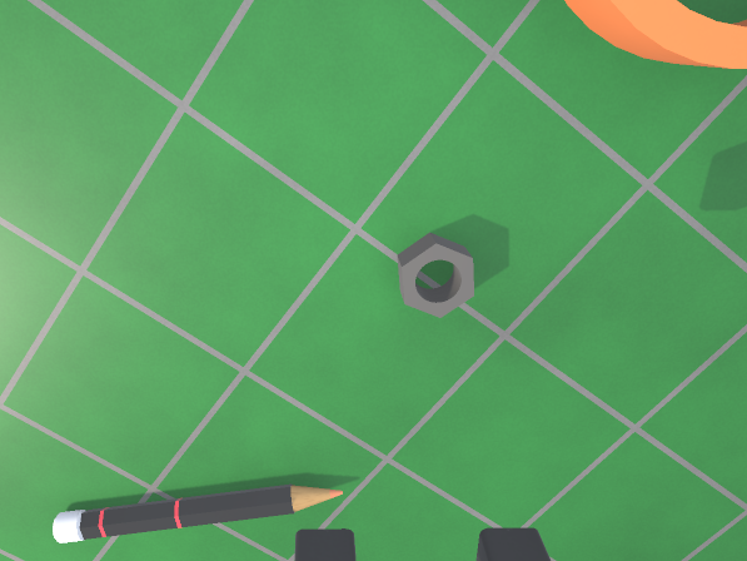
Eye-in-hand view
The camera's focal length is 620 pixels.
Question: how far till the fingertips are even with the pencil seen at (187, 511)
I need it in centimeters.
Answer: Roughly 7.7 centimeters

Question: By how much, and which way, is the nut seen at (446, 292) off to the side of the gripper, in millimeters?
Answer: Right by 20 millimeters

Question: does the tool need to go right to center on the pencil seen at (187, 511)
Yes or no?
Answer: No

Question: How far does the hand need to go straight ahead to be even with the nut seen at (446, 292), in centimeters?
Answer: Roughly 8.2 centimeters

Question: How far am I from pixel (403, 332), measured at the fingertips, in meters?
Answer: Roughly 0.087 meters

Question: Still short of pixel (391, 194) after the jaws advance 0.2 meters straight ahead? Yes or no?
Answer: No

